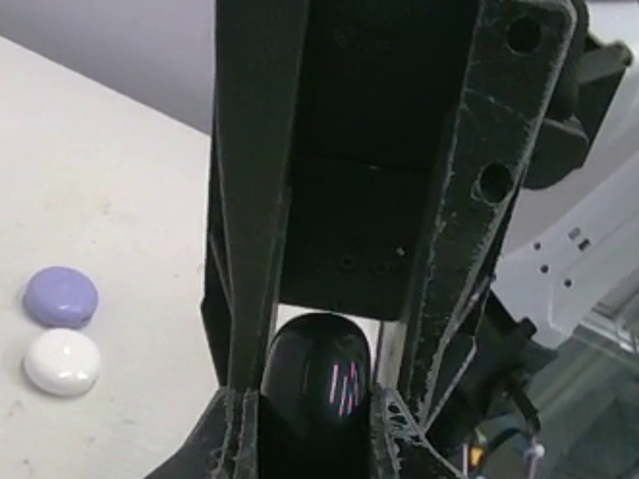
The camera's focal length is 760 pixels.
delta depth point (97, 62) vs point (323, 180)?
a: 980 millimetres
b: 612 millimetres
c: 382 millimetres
b
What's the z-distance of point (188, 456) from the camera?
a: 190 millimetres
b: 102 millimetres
b
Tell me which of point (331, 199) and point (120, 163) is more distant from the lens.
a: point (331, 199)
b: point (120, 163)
b
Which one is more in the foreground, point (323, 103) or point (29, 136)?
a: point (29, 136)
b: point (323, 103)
b
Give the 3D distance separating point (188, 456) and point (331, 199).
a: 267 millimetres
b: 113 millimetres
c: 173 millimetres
b
